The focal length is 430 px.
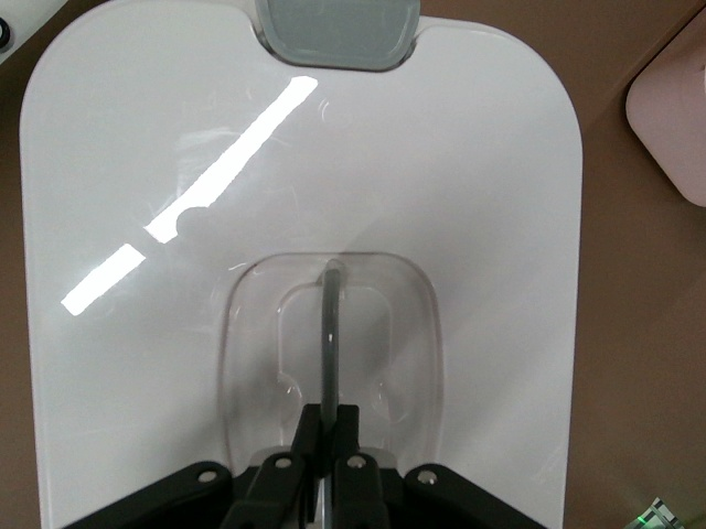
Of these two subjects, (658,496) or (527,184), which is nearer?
(527,184)

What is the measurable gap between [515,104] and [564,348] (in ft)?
0.348

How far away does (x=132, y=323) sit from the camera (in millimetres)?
164

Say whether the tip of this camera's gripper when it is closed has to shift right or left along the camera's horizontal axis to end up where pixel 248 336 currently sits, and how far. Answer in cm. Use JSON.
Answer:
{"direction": "left", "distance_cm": 3.6}

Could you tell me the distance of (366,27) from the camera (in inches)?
6.40

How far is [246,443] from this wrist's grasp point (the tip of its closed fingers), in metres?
0.047

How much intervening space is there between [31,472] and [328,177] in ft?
1.703

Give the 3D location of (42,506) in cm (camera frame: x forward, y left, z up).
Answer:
(15.5, 11.5, -8.7)

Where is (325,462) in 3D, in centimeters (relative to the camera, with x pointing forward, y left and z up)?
(13.9, 1.0, -6.3)

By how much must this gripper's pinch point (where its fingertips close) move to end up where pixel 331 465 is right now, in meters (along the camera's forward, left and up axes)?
(-0.035, -0.003, 0.003)

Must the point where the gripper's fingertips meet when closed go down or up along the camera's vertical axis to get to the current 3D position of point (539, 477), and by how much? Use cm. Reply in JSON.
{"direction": "down", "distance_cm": 3.1}

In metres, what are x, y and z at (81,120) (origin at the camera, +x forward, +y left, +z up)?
(0.150, 0.098, 0.053)

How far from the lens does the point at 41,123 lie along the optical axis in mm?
147

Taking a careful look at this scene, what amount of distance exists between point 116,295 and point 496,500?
144 mm

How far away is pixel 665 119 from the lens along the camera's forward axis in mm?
444

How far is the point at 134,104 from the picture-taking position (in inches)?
6.06

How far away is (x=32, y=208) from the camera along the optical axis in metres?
0.148

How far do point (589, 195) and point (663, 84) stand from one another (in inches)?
5.19

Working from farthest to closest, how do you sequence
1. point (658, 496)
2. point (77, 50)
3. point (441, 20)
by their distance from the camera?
1. point (658, 496)
2. point (441, 20)
3. point (77, 50)

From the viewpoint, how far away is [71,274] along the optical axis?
15.4cm

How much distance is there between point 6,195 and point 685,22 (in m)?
0.764

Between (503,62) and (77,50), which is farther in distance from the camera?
(503,62)

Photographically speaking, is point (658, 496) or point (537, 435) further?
point (658, 496)

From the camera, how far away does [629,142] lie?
1.668 feet

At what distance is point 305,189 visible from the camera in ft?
0.561

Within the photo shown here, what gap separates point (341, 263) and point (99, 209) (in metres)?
0.093

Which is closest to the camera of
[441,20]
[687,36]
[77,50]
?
[77,50]
